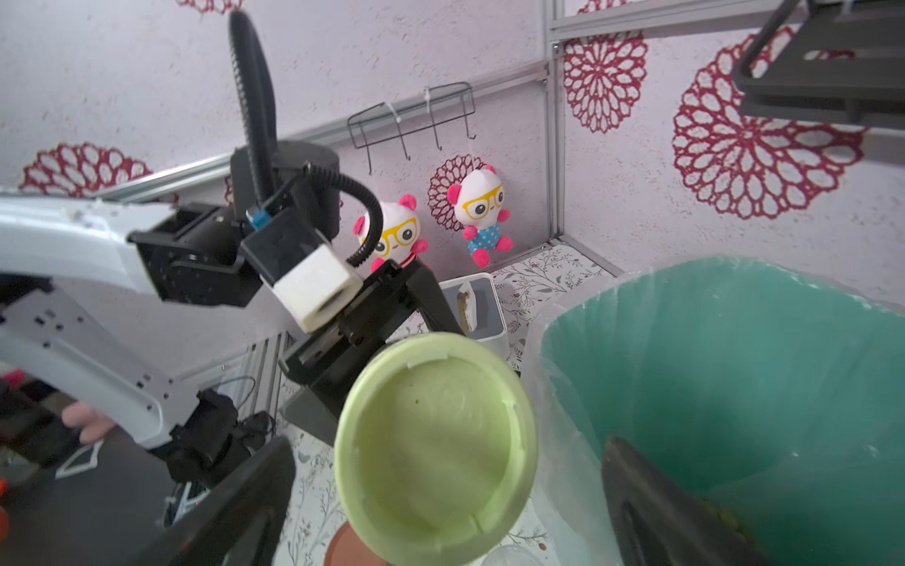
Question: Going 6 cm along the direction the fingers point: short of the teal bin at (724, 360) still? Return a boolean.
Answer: true

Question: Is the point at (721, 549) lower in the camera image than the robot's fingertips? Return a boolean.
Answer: True.

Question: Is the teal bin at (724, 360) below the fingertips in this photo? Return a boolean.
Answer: False.

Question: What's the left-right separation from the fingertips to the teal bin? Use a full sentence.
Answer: The lateral move that lines the hand up with the teal bin is 24.0 cm to the right.

